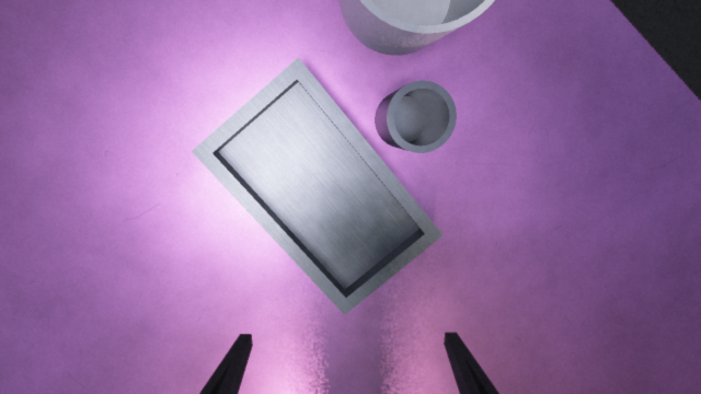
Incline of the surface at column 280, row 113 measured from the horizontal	0°
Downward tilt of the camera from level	79°
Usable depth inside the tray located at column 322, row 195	1.3 centimetres
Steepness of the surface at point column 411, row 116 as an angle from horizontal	0°
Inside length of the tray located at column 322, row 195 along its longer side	12.2 centimetres
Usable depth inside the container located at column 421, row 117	4.3 centimetres
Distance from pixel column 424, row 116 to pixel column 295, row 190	9.6 centimetres
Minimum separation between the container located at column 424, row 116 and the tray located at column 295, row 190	1.0 centimetres
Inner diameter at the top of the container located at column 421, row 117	3.0 centimetres
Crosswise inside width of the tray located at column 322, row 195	6.6 centimetres
